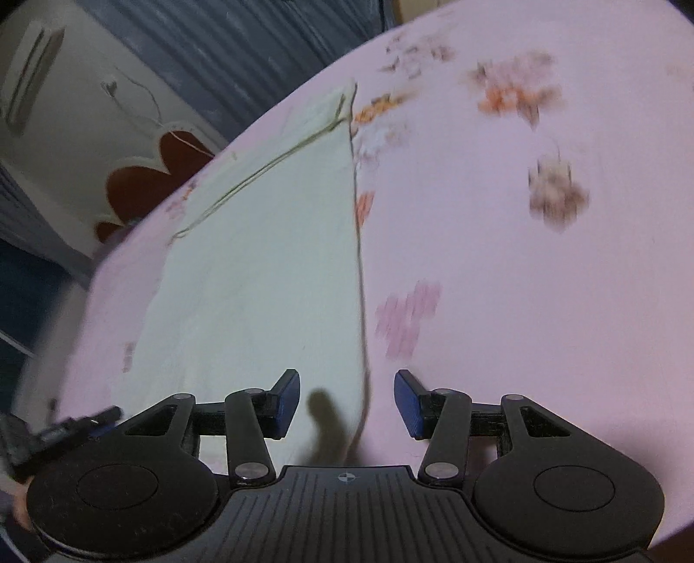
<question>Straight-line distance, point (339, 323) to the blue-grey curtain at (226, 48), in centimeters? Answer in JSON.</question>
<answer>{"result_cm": 172.9}</answer>
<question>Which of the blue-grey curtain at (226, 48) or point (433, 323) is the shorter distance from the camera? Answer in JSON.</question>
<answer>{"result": "point (433, 323)"}</answer>
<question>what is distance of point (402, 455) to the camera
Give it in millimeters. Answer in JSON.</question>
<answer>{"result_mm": 167}</answer>
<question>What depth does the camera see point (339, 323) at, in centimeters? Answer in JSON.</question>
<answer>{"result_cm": 23.9}</answer>
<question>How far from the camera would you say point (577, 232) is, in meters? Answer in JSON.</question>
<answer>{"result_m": 0.166}</answer>
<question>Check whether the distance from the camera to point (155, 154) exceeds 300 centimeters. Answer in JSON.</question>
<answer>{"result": false}</answer>
